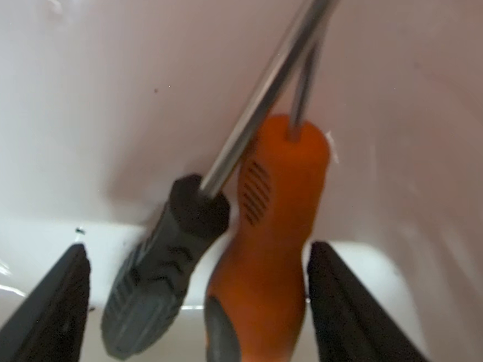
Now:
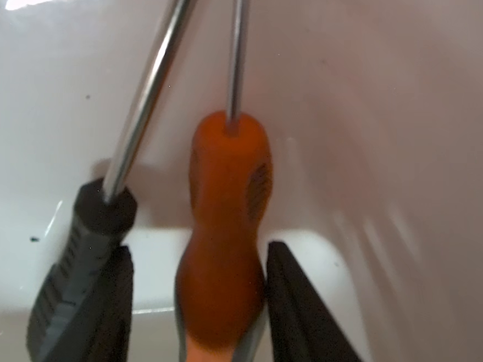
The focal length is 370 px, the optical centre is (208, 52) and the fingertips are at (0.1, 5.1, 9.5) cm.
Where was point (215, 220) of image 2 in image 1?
[272, 227]
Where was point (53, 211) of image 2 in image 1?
[101, 204]
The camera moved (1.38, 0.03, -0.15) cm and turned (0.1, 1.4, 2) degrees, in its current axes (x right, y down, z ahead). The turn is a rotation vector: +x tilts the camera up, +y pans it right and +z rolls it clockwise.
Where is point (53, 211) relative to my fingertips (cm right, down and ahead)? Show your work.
Same point in image 1: (101, 204)
Lens distortion: small
Without the rotation = (101, 204) rotated by (-0.1, -1.4, -2) degrees = (96, 210)
Shift in x = 96 - 53 = 43 px
Pixels from centre = 96 - 208 = -112 px
Depth = (focal length · move right - pixels from centre · move ahead) / shift = (370 · 1.38 - (-112) · (-0.15)) / 43 = (510.6 - 16.8) / 43 = 493.8 / 43 = 11.5 cm
Right of the camera ≈ -4.8 cm
Down from the camera ≈ 4.6 cm
From the fingertips = (right, down, depth) - fingertips = (-4.8, 4.6, 11.5) - (0.1, 5.1, 9.5) = (-4.9, -0.5, 2.0) cm
Between the fingers? no
